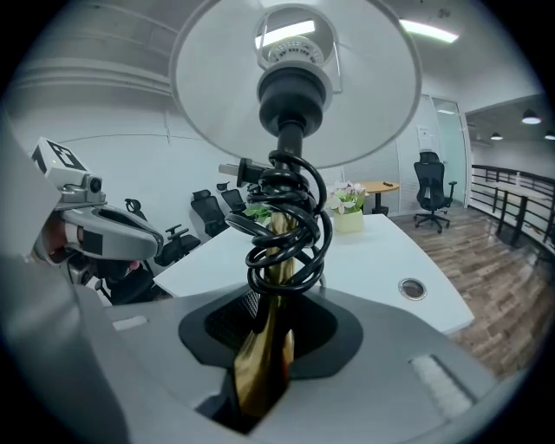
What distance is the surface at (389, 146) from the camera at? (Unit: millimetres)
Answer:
1627 millimetres
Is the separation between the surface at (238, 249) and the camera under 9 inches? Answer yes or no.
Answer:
no
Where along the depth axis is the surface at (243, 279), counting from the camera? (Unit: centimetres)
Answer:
33.9 centimetres
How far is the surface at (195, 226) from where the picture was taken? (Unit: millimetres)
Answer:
1970 millimetres
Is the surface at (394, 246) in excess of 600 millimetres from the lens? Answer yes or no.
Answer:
no
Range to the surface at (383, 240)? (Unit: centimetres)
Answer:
35.9 centimetres
